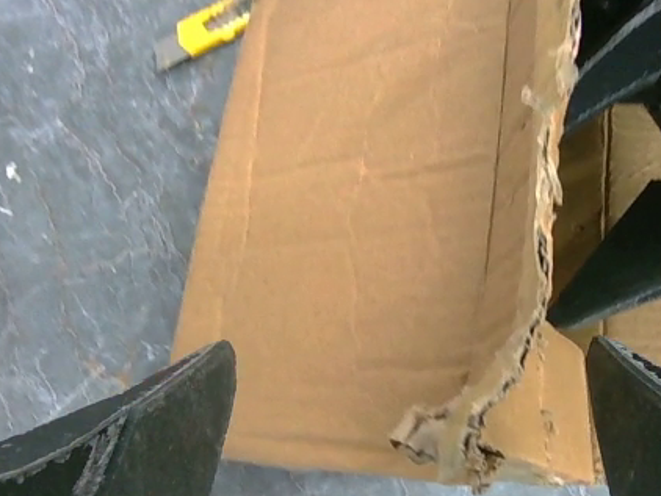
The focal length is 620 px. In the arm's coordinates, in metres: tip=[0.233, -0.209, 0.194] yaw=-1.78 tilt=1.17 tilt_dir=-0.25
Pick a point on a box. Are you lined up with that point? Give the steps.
Box: pixel (357, 188)
Spot straight below the gripper: (382, 414)
Gap right in the picture: about -0.014 m
Gap up in the picture: about 0.065 m
Picture right, in the arm's axes = (cos(yaw), sin(yaw)) = (cos(-1.78), sin(-1.78)) = (-0.208, -0.978)
Picture up, in the arm's axes = (-sin(yaw), cos(yaw)) = (0.978, -0.208)
Move = gap right * picture right + gap up * picture up = -0.014 * (-0.208, -0.978) + 0.065 * (0.978, -0.208) = (0.066, 0.000) m
Goal = tip + move = (0.233, -0.209) + (0.066, 0.000) = (0.299, -0.209) m
Length of the move = sqrt(0.066^2 + 0.000^2) = 0.066 m
Lined up (within 0.02 m)? 0.066 >= 0.02, so no
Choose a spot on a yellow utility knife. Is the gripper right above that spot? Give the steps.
Yellow utility knife: pixel (218, 24)
Spot straight below the gripper: (382, 414)
Gap right in the picture: about -0.102 m
Gap up in the picture: about 0.231 m
Picture right, in the arm's axes = (cos(yaw), sin(yaw)) = (cos(-1.78), sin(-1.78)) = (-0.208, -0.978)
Picture up, in the arm's axes = (-sin(yaw), cos(yaw)) = (0.978, -0.208)
Move = gap right * picture right + gap up * picture up = -0.102 * (-0.208, -0.978) + 0.231 * (0.978, -0.208) = (0.247, 0.052) m
Goal = tip + move = (0.233, -0.209) + (0.247, 0.052) = (0.480, -0.157) m
Length of the move = sqrt(0.247^2 + 0.052^2) = 0.252 m
Lined up (within 0.02 m)? 0.252 >= 0.02, so no
